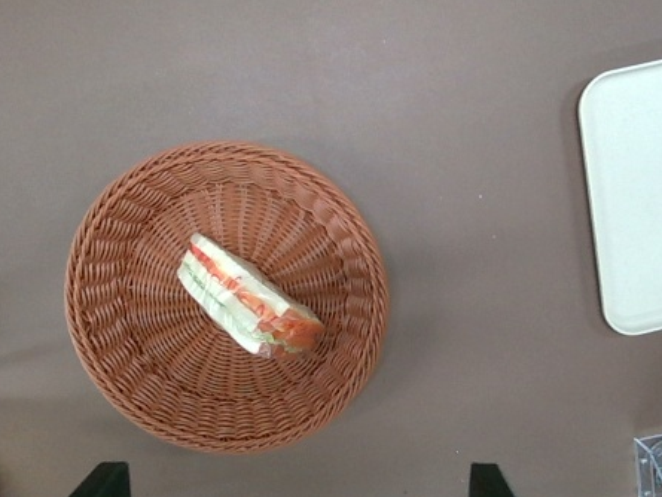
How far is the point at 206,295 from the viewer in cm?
50.8

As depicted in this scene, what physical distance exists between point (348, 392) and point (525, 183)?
0.267 meters

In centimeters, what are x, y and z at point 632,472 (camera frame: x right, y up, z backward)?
(33.7, -25.0, -61.6)

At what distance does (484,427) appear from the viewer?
23.87 inches

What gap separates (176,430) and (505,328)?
1.129ft

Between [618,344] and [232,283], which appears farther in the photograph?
[618,344]

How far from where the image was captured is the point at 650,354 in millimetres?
596

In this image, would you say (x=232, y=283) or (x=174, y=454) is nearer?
(x=232, y=283)

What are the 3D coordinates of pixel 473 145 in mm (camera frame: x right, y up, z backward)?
(139, 99, -563)

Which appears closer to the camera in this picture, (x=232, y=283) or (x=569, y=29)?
(x=232, y=283)

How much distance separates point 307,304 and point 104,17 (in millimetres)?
323

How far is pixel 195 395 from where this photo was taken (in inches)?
22.93

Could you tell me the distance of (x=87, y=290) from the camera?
53.4cm

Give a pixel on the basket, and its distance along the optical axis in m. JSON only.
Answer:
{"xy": [122, 354], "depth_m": 0.559}

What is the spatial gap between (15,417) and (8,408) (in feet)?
0.039

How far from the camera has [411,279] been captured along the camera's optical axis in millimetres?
582

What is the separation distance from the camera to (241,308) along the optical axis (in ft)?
1.554

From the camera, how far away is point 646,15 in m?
0.546
